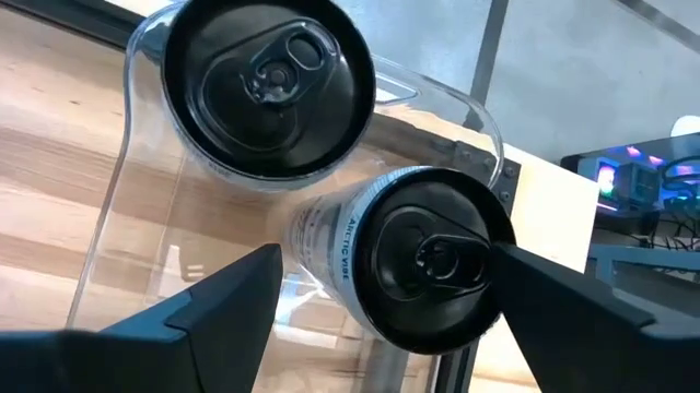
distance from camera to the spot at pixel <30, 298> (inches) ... 8
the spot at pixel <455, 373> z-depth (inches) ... 11
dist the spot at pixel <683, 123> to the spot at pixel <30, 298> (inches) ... 86
